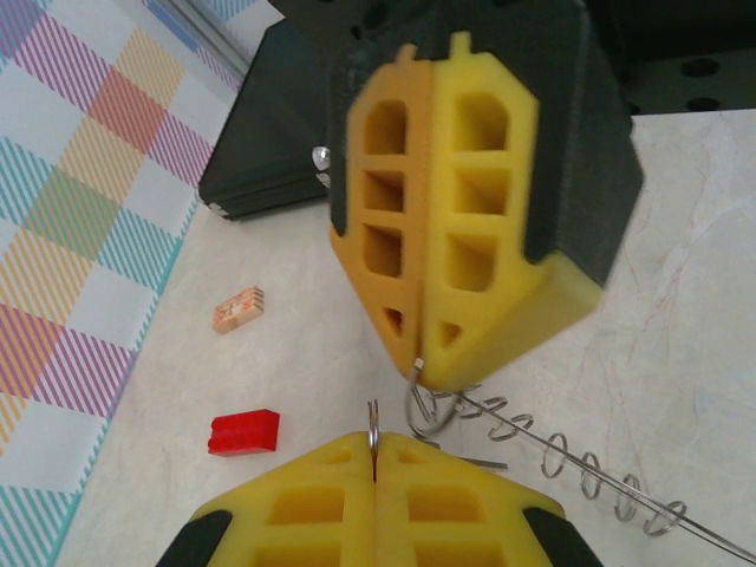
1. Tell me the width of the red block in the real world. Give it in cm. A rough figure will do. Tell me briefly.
For the red block, the width is 3 centimetres.
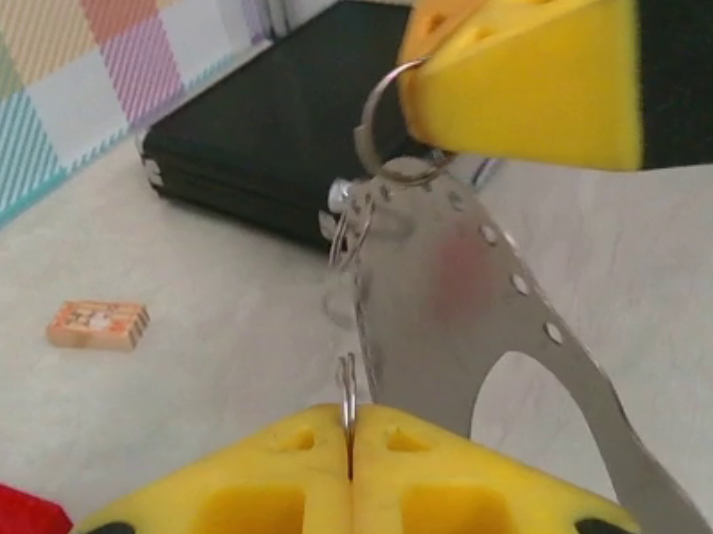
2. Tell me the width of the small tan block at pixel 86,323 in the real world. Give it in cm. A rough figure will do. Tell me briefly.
For the small tan block at pixel 86,323, the width is 3 centimetres.
